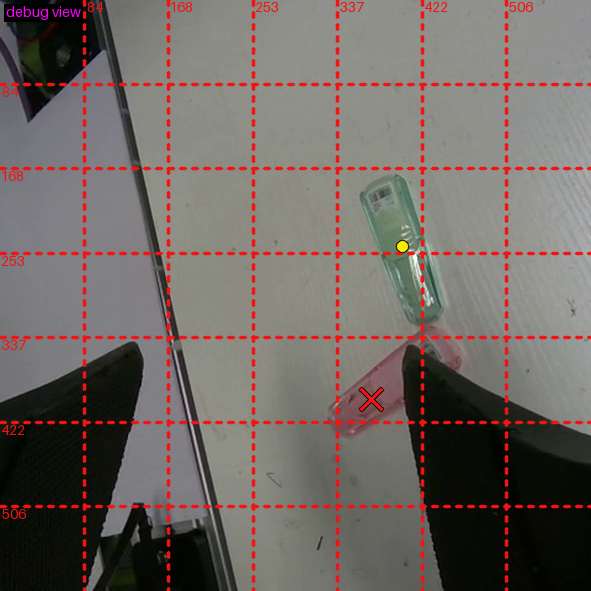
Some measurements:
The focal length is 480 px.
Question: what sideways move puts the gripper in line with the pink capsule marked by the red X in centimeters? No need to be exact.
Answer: 5 centimeters to the right

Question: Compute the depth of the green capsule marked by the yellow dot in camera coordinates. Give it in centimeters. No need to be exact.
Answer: about 26 centimeters

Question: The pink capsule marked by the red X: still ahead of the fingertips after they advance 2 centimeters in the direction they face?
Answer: yes

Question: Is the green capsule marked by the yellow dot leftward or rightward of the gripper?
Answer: right

